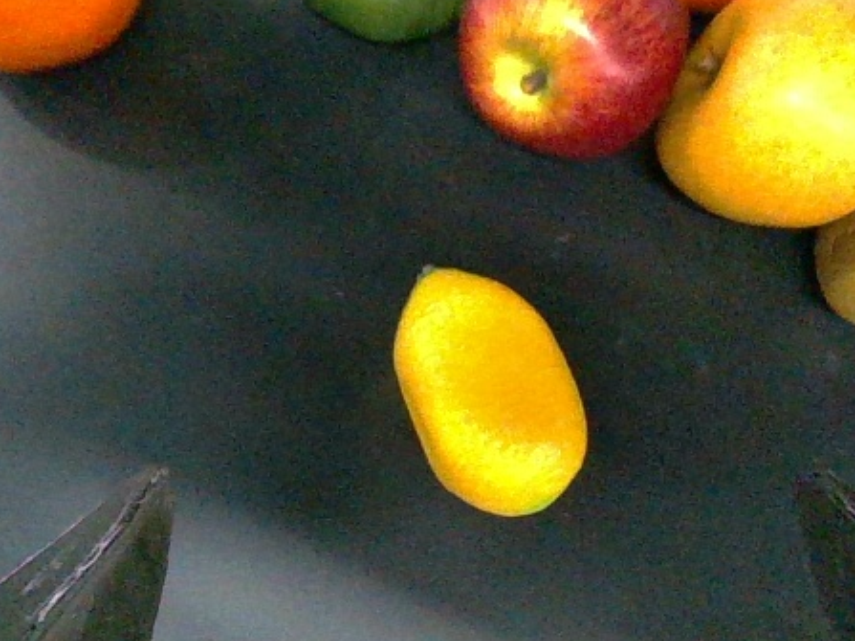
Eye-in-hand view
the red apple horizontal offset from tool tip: 4 cm to the right.
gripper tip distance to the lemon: 11 cm.
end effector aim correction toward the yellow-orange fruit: 10 cm to the right, 2 cm up.
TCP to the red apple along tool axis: 18 cm.
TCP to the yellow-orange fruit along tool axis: 16 cm.
